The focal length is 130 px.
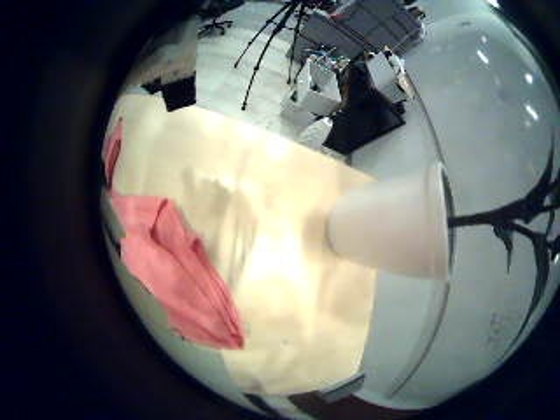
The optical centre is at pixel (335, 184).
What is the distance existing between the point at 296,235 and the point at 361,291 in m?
0.238

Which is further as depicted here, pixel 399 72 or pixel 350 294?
pixel 399 72

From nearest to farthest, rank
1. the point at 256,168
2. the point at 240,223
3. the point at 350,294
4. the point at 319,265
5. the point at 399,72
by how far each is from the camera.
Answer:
the point at 240,223 < the point at 256,168 < the point at 319,265 < the point at 350,294 < the point at 399,72

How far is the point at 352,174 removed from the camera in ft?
1.127

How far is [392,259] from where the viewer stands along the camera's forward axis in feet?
0.492

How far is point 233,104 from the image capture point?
2.590ft

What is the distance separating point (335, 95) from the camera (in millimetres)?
949

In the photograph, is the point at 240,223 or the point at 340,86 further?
the point at 340,86

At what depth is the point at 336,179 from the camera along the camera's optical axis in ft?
1.008

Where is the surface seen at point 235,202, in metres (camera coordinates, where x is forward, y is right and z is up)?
(0.172, -0.157, -0.027)

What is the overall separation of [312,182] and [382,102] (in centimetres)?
78.0

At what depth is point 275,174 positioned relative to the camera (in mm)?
222

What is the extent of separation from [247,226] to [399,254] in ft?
0.727

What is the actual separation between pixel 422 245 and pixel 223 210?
0.270 metres

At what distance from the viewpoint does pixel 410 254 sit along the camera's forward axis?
0.131 m

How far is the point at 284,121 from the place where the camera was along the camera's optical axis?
1060 millimetres

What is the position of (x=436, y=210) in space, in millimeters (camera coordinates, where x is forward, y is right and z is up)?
(114, 104, -27)

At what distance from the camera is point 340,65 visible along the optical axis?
1.093 meters

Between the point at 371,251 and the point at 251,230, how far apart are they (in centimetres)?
18.7

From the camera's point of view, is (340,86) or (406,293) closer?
(406,293)

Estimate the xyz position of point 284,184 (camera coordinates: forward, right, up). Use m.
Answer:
(0.228, -0.094, 0.001)

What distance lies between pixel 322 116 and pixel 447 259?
1178mm

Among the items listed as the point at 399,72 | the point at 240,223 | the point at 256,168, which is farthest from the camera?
the point at 399,72
